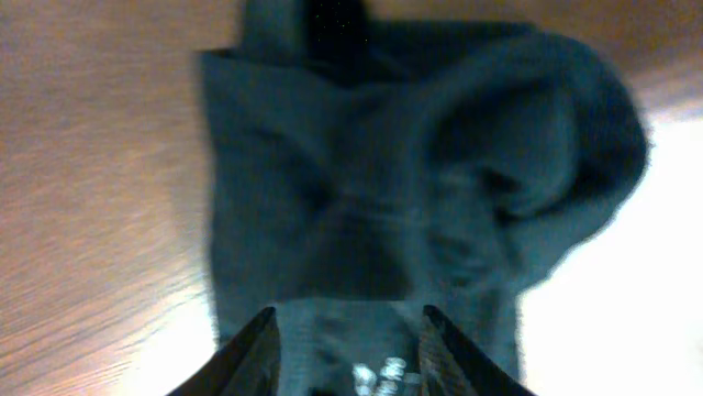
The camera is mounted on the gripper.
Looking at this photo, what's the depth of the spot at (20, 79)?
0.166 m.

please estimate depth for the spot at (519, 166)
0.153 m.

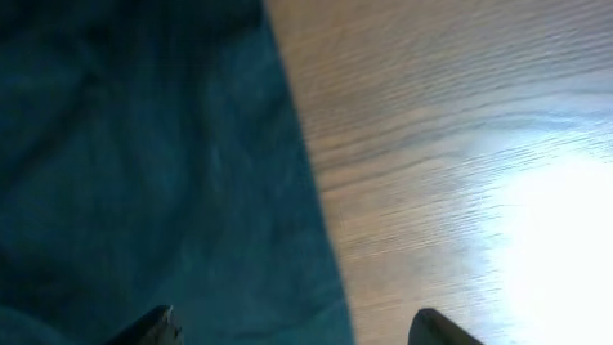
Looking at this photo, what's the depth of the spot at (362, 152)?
0.187 m.

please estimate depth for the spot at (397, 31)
0.166 m.

